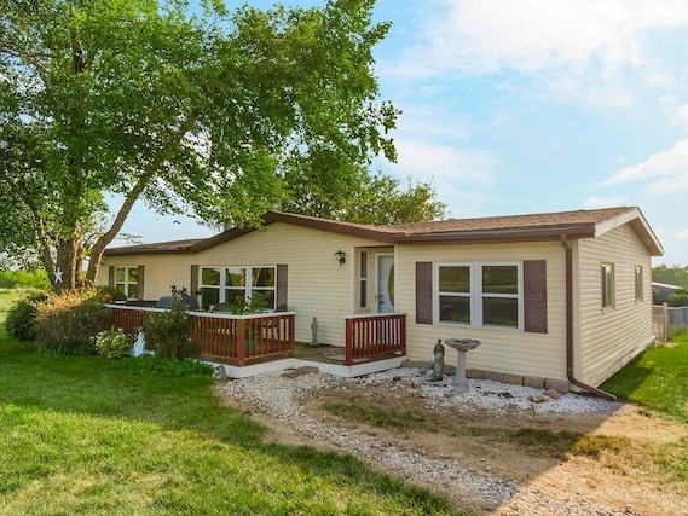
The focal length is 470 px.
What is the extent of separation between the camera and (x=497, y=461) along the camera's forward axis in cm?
471

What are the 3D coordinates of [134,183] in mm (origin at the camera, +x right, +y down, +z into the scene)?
(-5949, -2132, 13291)

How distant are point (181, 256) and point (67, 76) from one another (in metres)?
5.65

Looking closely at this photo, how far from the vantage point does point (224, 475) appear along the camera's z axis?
13.6 ft

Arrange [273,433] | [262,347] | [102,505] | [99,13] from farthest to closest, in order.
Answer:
[99,13], [262,347], [273,433], [102,505]

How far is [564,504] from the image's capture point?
3824mm

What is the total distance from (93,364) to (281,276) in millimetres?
4576

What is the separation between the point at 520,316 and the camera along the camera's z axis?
26.8ft

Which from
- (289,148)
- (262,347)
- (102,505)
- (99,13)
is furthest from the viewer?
(289,148)

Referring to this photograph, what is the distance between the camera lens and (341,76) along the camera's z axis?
508 inches

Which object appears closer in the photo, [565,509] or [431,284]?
[565,509]

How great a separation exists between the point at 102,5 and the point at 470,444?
12044 mm

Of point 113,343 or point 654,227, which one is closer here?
point 113,343

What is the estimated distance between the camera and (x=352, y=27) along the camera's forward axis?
1252cm

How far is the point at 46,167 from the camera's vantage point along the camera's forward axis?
11.1 metres

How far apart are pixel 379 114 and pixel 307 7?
138 inches

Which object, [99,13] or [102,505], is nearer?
[102,505]

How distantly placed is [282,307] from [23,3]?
9.92 meters

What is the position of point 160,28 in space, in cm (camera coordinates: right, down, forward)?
(-434, -542, 1104)

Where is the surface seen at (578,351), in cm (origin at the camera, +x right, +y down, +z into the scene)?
(375, 149, 760)

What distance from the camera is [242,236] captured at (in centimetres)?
1269

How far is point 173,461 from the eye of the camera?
4.42 m

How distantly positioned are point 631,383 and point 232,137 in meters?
10.5
